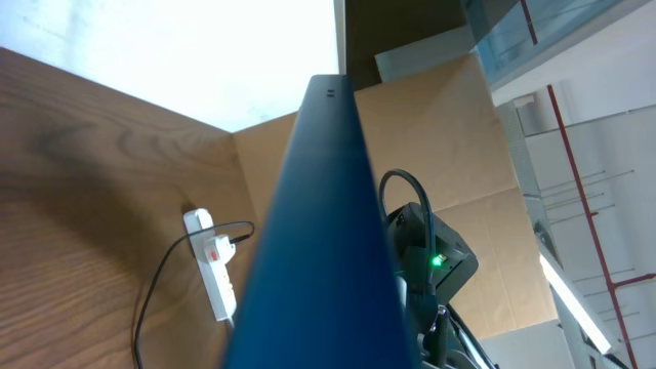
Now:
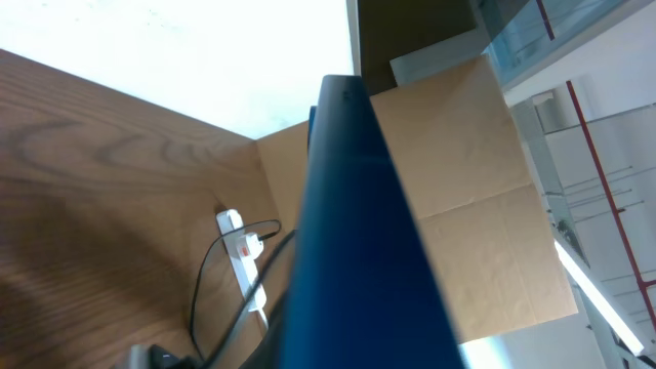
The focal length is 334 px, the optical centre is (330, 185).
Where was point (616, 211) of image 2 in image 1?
[589, 214]
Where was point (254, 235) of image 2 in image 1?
[225, 237]
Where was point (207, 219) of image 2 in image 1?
[172, 219]
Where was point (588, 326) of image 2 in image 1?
[559, 324]
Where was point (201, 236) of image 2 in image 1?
[163, 238]
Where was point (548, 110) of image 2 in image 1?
[529, 113]
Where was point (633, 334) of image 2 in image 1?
[601, 332]
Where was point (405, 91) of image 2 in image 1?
[390, 87]
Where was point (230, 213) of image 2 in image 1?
[198, 213]
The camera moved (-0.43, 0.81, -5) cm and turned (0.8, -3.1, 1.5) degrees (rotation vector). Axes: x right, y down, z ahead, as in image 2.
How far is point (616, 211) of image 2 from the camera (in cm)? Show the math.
Same point in image 1: (589, 214)
Lens distortion: small
Without the rotation = (589, 214) rotated by (-0.8, 3.1, -1.5) degrees = (620, 213)
Disparity in x = 620 - 616 = 4 px, too small to triangulate
Depth by eye ≈ 271.9 cm
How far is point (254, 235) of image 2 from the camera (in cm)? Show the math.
Same point in image 1: (225, 237)
Lens distortion: small
Without the rotation = (225, 237) rotated by (-0.8, 3.1, -1.5) degrees = (246, 243)
Disparity in x = 246 - 254 = -8 px, too small to triangulate
Depth by eye ≈ 66.9 cm
